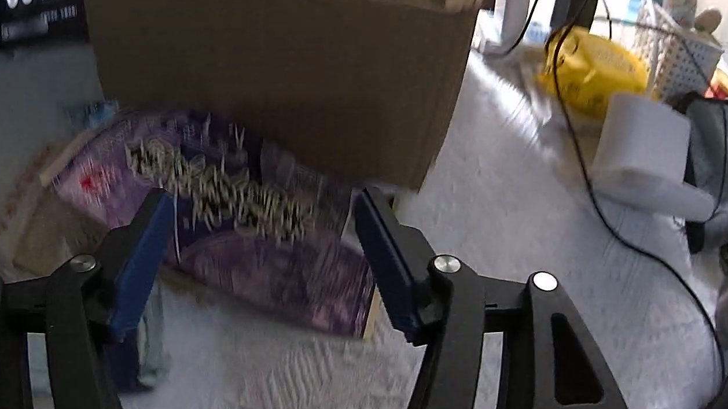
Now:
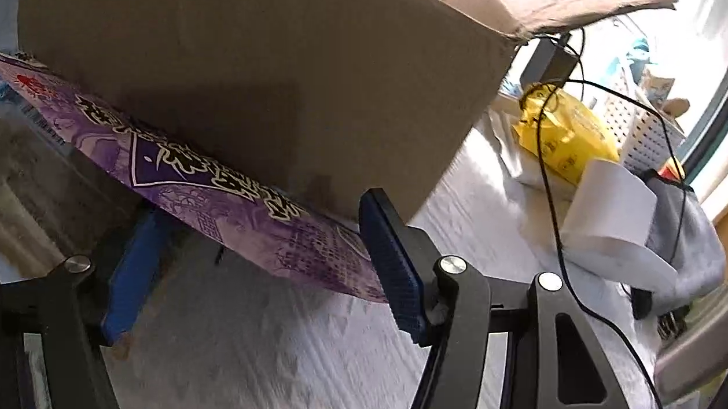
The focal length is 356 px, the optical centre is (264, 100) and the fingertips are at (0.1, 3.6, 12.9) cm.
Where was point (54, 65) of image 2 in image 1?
[134, 104]
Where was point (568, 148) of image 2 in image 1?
[591, 87]
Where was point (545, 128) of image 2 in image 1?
[562, 73]
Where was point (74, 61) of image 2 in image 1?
[149, 99]
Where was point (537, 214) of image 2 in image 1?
[571, 157]
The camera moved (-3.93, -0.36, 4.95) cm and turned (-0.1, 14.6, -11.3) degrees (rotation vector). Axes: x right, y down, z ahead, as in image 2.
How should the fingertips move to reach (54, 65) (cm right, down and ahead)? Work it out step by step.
In image 1: (134, 104)
Lens distortion: too large to triangulate
Depth ≈ 18.0 cm
Right of the camera ≈ -12.3 cm
Down from the camera ≈ -2.1 cm
From the fingertips = (right, down, depth) − fingertips = (-12.3, -2.1, 18.0) − (0.1, 3.6, 12.9) = (-12.4, -5.7, 5.1) cm
Between the fingers? no
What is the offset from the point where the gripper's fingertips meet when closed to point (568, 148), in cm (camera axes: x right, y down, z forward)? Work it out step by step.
In image 1: (591, 87)
Lens distortion: large, but it mostly cancels out here
Without the rotation = (591, 87) rotated by (0.1, -14.6, 11.3) degrees = (451, 134)
Parallax in x = 451 − 568 = -117 px
Pixels from centre = 451 − 264 = 187 px
Depth = (focal length × move right − pixels from centre × move ahead) ÷ parallax = (356 × (-3.93) − 187 × 4.95) ÷ (-117) = (-1399.08 − 925.65) ÷ (-117) = -2324.73 ÷ (-117) = 19.9 cm
Right of the camera ≈ 23.7 cm
Down from the camera ≈ 3.7 cm
From the fingertips = (right, down, depth) − fingertips = (23.7, 3.7, 19.9) − (0.1, 3.6, 12.9) = (23.6, 0.1, 7.0) cm
Between the fingers? no
